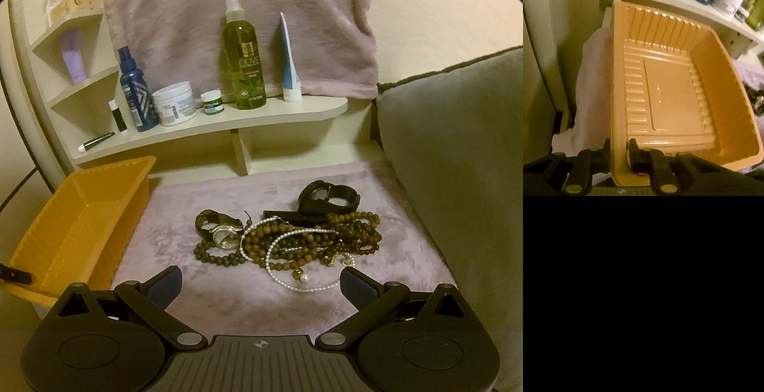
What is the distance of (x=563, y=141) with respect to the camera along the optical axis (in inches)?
8.37

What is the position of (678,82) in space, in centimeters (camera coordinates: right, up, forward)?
(6.2, 2.7, 28.4)

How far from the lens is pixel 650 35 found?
295 mm

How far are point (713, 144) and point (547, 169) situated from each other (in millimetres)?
248

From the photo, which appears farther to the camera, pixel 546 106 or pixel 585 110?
pixel 546 106

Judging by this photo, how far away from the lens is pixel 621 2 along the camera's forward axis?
24.7cm

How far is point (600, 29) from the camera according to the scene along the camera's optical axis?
29.9 cm

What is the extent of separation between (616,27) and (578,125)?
14.6 centimetres

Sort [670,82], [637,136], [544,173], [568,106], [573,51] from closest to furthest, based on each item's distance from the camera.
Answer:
[544,173], [637,136], [670,82], [573,51], [568,106]

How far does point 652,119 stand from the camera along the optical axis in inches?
9.18

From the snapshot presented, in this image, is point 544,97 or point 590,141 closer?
point 590,141

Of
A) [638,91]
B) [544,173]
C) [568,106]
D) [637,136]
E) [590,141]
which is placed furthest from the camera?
[568,106]

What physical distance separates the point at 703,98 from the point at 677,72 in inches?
2.69

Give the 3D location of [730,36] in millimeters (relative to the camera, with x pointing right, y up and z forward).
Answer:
(261, 181, 410)

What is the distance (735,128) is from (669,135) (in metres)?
0.109

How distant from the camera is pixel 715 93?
275mm

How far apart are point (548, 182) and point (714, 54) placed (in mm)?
318

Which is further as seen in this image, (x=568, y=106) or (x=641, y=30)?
(x=568, y=106)

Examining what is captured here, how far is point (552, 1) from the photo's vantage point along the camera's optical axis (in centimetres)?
31.3

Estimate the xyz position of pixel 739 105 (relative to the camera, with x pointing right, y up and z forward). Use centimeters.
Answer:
(15.5, -1.1, 22.7)

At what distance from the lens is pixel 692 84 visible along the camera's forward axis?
0.293m

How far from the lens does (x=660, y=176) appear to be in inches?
2.72

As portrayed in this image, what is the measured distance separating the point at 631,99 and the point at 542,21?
0.306 metres
